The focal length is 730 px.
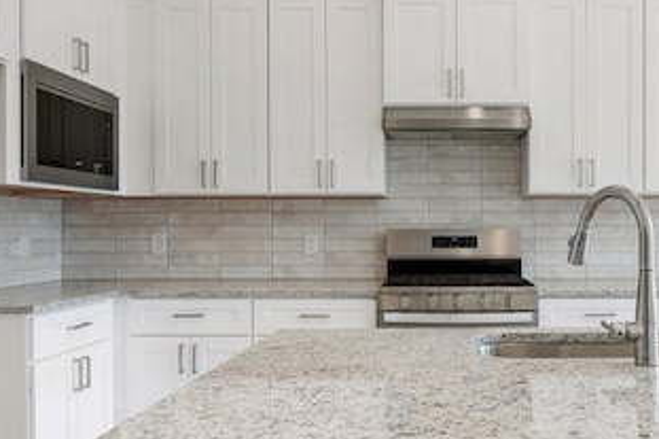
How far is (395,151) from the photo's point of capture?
13.0 ft

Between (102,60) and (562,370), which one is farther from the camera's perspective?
(102,60)

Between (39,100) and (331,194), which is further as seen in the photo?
(331,194)

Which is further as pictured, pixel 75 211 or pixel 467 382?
pixel 75 211

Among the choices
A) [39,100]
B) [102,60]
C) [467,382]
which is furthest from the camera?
[102,60]

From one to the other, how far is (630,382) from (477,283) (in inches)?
91.5

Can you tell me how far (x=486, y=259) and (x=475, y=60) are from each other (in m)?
1.04

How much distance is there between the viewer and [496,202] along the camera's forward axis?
12.6 feet

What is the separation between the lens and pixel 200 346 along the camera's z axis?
355cm

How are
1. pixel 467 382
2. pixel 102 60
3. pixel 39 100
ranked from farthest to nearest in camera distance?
1. pixel 102 60
2. pixel 39 100
3. pixel 467 382

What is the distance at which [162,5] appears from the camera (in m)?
3.87

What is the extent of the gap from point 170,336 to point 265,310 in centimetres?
46

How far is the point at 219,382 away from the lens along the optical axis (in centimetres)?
136

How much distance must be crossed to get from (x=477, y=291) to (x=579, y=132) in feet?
3.15

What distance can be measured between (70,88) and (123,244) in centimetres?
111

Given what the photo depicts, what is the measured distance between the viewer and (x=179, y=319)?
3.58m

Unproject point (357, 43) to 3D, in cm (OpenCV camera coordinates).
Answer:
(15, -87, 368)

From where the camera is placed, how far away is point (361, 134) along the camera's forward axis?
3678 mm

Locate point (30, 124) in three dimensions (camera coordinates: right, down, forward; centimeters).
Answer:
(-111, -36, 307)

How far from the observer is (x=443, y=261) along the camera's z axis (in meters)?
3.87

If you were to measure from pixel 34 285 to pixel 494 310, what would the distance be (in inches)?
88.0

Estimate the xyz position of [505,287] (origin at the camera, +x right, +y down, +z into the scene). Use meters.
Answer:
(0.81, 0.31, 3.29)

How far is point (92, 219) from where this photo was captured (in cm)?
424
